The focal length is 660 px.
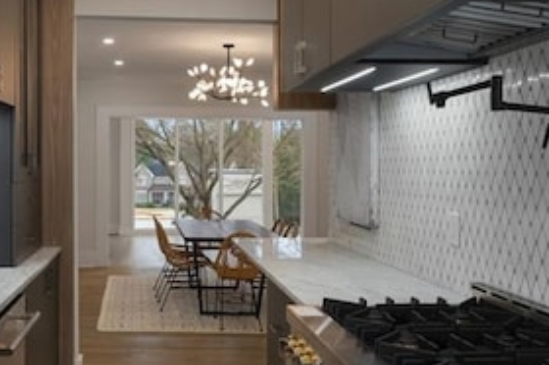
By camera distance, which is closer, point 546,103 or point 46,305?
point 546,103

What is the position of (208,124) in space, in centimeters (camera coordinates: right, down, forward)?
(-124, -106, 1199)

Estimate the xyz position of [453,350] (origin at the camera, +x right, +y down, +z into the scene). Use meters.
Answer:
(0.42, 0.40, 1.69)

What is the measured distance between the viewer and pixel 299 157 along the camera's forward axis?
11429mm

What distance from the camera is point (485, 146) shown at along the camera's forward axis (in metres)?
2.43

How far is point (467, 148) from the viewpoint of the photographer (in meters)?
2.56

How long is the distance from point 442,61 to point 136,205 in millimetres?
10275

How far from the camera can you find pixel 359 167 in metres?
3.72

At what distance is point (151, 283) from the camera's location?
789 centimetres

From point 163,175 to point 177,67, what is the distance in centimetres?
349

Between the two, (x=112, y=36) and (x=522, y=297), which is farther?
(x=112, y=36)

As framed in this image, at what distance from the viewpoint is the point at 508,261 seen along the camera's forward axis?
2.27 m

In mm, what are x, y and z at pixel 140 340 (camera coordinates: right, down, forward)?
(-1107, 1289, 5292)

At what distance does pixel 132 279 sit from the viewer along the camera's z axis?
8112 millimetres

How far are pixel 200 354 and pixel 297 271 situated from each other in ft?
7.29

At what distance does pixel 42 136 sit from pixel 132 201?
810 cm

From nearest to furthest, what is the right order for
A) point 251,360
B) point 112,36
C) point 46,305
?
point 46,305, point 251,360, point 112,36

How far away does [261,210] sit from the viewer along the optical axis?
1208cm

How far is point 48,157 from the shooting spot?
392 centimetres

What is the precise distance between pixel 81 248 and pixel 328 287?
24.5 feet

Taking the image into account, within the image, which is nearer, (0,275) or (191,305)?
(0,275)

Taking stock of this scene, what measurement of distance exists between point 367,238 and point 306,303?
1292 millimetres

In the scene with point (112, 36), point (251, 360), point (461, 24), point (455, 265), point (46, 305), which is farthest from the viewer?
point (112, 36)
